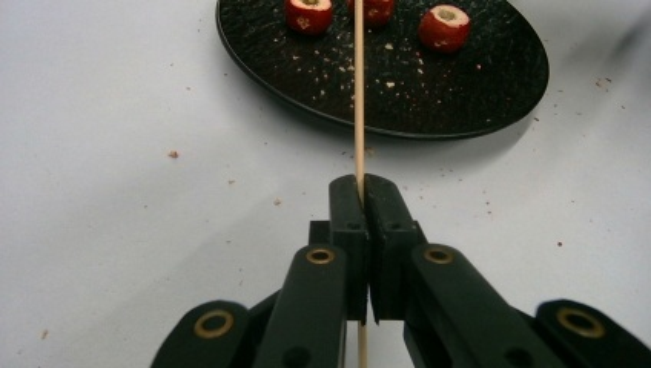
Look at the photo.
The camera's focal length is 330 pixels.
Need depth of the spot at pixel <495, 209> from the camera.
[A] 71 cm [B] 149 cm [C] 16 cm [D] 34 cm
Answer: [C] 16 cm
is the spot at pixel <151, 259> further away than 7 cm from cam
[A] No [B] Yes
Answer: [B] Yes
Let me know the depth of the spot at pixel <470, 172>.
[A] 18 cm [B] 8 cm [C] 83 cm [D] 38 cm
Answer: [A] 18 cm
please estimate depth for the spot at pixel <140, 151>
[A] 5 cm [B] 9 cm [C] 16 cm
Answer: [C] 16 cm
depth of the spot at pixel <221, 141>
[A] 28 cm [B] 17 cm [C] 6 cm [D] 10 cm
Answer: [B] 17 cm
does the camera sit more than 10 cm from the spot at pixel <447, 86>
[A] Yes [B] No
Answer: [A] Yes
From the camera, how far is the spot at pixel <181, 123>?
[A] 30 cm [B] 17 cm [C] 10 cm [D] 54 cm
Answer: [B] 17 cm
